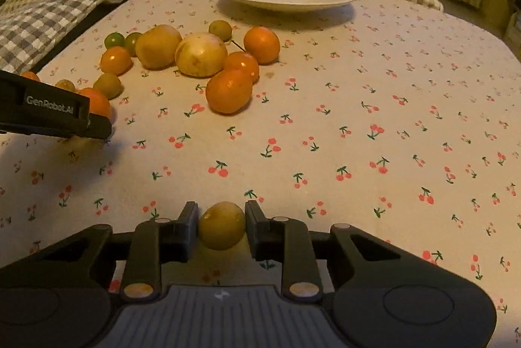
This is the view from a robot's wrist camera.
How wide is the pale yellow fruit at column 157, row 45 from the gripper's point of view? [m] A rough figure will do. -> About 0.05 m.
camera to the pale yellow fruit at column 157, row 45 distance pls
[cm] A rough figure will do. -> The camera is 27 cm from the pale yellow fruit at column 157, row 45.
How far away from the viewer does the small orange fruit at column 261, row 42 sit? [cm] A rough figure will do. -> Somewhere near 26 cm.
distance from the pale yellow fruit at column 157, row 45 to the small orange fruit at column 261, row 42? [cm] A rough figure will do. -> That's roughly 10 cm.
